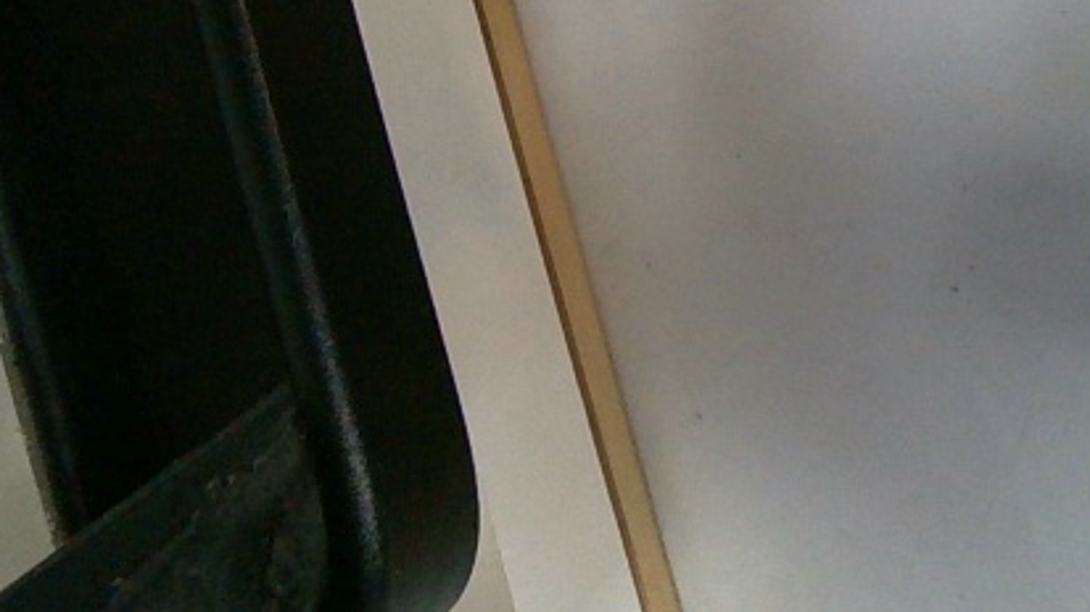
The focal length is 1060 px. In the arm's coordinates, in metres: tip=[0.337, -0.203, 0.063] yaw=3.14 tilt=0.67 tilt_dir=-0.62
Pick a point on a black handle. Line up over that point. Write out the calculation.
Black handle: pixel (204, 77)
Going straight down, the gripper lands at: (1082, 232)
Gap right in the picture ≈ -0.042 m
Gap up in the picture ≈ 0.032 m
Picture right, in the arm's axes = (cos(yaw), sin(yaw)) = (cos(3.14), sin(3.14)) = (-1.000, 0.002)
Picture up, in the arm's axes = (-sin(yaw), cos(yaw)) = (-0.002, -1.000)
Move = gap right × picture right + gap up × picture up = -0.042 × (-1.000, 0.002) + 0.032 × (-0.002, -1.000) = (0.042, -0.032) m
Target = tip + move = (0.337, -0.203) + (0.042, -0.032) = (0.379, -0.235) m
Length of the move = √(0.042² + (-0.032)²) = 0.053 m
Lined up already (within 0.02 m)? 0.053 ≥ 0.02, so no
